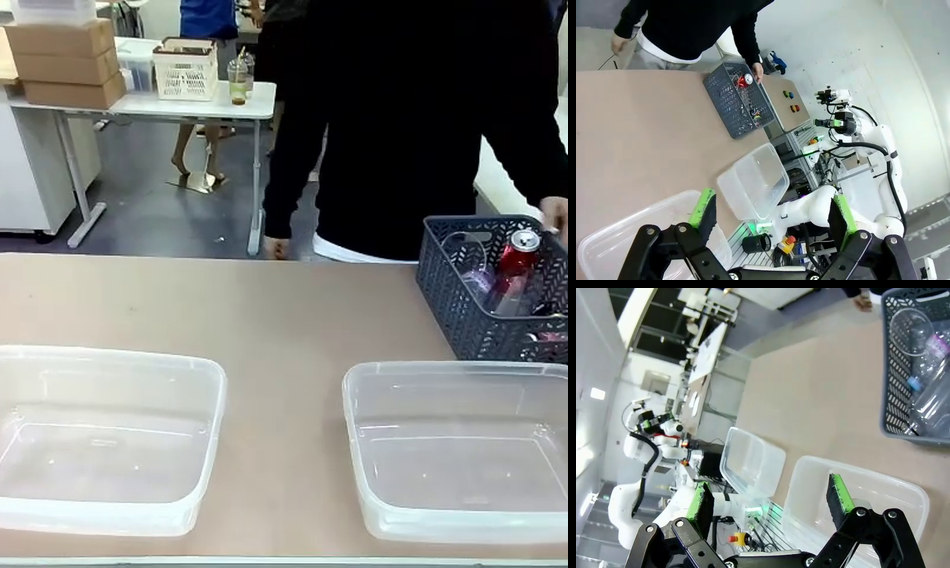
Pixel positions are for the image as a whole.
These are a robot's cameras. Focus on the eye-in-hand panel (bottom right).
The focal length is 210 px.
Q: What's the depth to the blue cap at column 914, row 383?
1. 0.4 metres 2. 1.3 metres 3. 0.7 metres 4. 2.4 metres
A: 1. 0.4 metres
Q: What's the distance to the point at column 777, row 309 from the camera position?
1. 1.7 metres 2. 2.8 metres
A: 2. 2.8 metres
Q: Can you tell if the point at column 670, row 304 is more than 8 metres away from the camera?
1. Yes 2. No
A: 2. No
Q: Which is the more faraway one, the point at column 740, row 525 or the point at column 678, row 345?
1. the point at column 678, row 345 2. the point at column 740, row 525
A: 1. the point at column 678, row 345
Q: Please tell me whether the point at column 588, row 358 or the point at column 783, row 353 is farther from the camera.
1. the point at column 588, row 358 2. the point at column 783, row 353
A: 1. the point at column 588, row 358
